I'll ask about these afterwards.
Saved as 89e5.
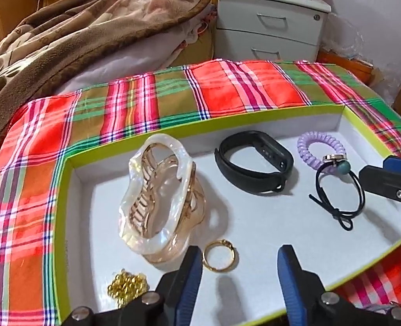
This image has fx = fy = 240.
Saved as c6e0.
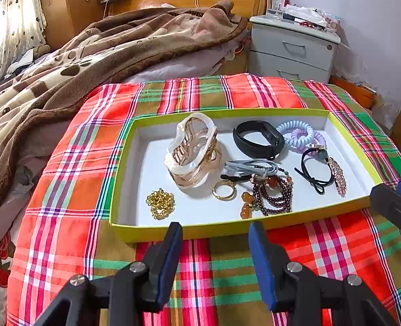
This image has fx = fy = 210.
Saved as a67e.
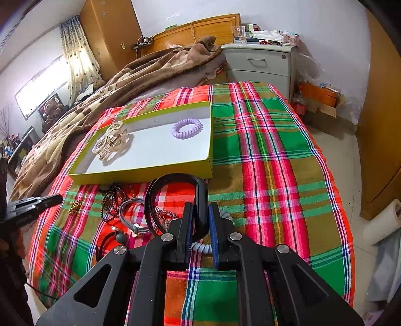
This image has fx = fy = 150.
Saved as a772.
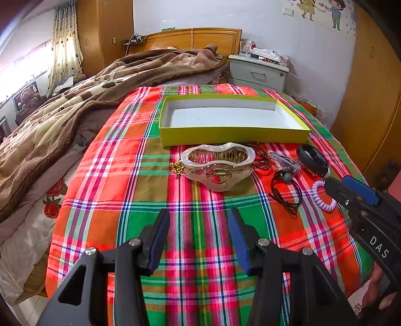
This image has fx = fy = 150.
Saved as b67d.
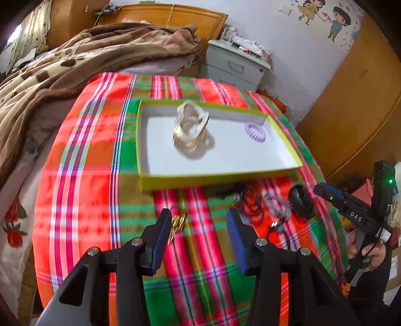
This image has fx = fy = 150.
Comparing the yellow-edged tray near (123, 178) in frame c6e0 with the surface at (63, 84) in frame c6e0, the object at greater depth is the surface at (63, 84) in frame c6e0.
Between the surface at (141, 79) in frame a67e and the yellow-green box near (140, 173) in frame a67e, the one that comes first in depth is the yellow-green box near (140, 173) in frame a67e.
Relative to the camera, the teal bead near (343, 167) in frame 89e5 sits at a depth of 18.2 centimeters.
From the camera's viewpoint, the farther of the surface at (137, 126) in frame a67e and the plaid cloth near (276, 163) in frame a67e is the surface at (137, 126) in frame a67e.
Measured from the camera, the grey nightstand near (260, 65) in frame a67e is 66.2 centimeters away.
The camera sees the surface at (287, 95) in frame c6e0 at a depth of 34.1 centimeters.
